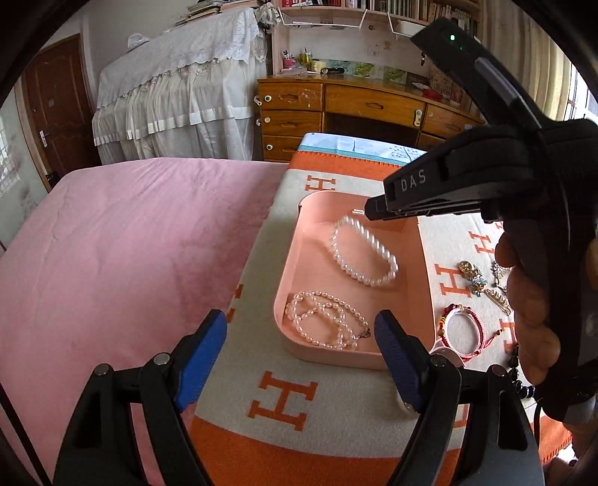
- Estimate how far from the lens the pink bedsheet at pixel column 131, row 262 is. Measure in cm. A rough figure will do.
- That's 41 cm.
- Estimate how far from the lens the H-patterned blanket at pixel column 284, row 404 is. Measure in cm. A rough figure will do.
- That's 16 cm.
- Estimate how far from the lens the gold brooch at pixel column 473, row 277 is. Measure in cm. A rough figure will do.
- That's 22 cm.
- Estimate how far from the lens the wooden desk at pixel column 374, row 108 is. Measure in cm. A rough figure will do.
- That's 90 cm.
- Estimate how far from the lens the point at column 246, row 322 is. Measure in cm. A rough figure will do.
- That's 21 cm.
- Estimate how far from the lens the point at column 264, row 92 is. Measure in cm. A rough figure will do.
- That's 95 cm.
